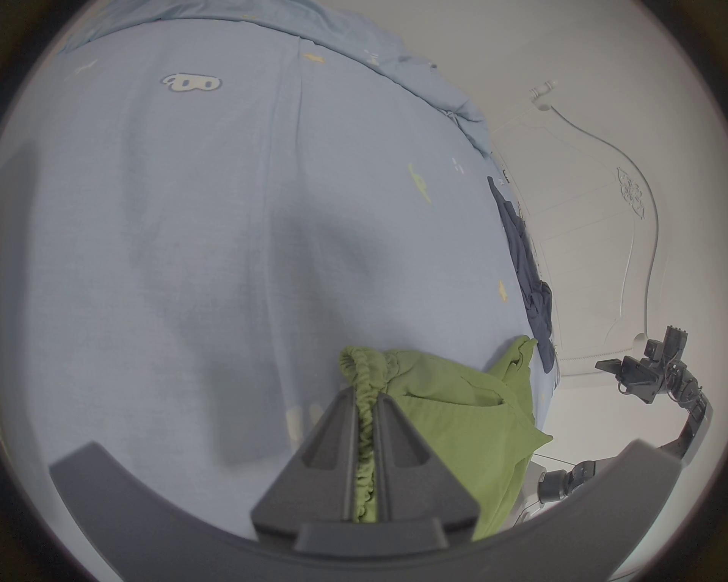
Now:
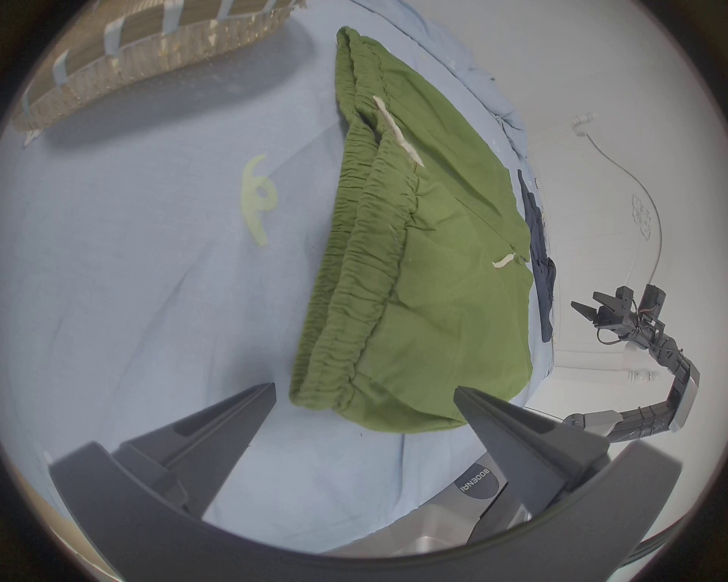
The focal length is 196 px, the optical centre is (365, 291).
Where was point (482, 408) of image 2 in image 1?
on the gripper
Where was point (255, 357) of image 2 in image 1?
moved
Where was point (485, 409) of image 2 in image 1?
on the gripper
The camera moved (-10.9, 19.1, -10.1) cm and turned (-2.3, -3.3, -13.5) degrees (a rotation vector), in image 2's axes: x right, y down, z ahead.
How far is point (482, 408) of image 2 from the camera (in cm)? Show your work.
Match in image 1: it moves with the camera, so can't triangulate
Estimated depth ≈ 6.7 cm
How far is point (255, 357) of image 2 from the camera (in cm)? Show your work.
Match in image 1: it moved, so can't triangulate
Estimated depth ≈ 9.0 cm
